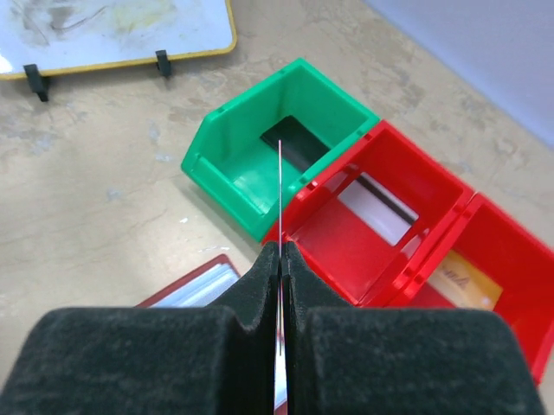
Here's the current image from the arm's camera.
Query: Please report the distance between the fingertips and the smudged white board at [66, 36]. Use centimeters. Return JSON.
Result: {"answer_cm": 42.3}
